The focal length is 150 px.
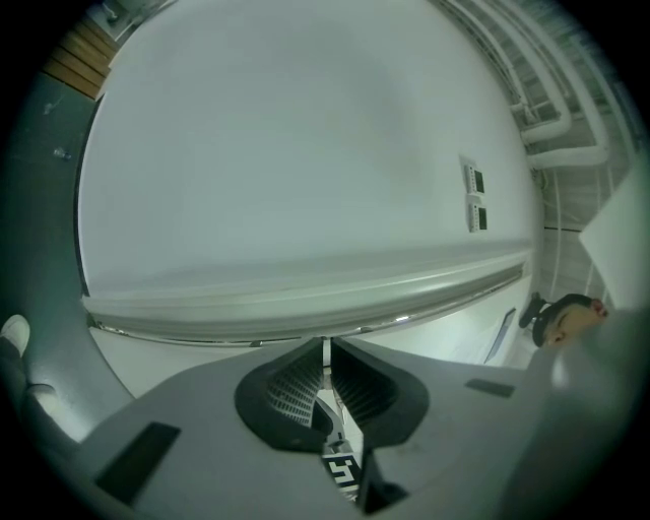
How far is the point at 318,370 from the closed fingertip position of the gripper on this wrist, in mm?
35

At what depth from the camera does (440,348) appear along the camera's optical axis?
0.361 m

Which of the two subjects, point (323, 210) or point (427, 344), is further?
point (427, 344)

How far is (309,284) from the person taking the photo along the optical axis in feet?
0.918

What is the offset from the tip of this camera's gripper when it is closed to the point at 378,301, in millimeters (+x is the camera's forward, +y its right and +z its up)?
(196, 88, -33)

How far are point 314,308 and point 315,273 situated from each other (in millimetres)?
68

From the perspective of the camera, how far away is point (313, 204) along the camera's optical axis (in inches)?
10.66

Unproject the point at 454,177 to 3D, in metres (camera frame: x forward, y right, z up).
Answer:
(0.311, 0.323, 0.219)

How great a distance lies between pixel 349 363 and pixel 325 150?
1.060 feet

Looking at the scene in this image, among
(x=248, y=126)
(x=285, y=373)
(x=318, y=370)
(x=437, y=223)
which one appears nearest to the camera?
(x=285, y=373)

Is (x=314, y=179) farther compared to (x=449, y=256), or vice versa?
(x=449, y=256)

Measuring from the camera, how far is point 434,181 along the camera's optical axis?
0.302 meters

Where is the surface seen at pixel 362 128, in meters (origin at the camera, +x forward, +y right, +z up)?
(0.256, 0.062, 0.273)

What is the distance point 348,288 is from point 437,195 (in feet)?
1.000

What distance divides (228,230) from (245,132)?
198 millimetres

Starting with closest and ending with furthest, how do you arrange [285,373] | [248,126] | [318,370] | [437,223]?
[285,373]
[318,370]
[248,126]
[437,223]

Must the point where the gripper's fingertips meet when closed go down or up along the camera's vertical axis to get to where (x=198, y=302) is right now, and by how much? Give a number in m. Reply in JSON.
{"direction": "down", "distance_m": 0.035}

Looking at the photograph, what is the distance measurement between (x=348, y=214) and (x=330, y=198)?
1.82 inches

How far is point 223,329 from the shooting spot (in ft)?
0.863

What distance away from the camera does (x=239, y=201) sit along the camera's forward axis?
9.80 inches

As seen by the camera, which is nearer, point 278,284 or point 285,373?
point 285,373

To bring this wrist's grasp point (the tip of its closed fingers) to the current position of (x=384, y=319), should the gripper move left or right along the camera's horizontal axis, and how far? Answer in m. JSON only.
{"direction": "right", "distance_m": 0.105}

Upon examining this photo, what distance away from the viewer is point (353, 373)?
0.247 feet

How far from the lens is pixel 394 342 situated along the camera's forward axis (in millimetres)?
319

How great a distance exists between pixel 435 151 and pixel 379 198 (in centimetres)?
21.8

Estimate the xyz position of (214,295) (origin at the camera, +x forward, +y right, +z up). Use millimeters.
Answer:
(256, -233, -70)

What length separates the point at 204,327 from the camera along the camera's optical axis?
0.256m
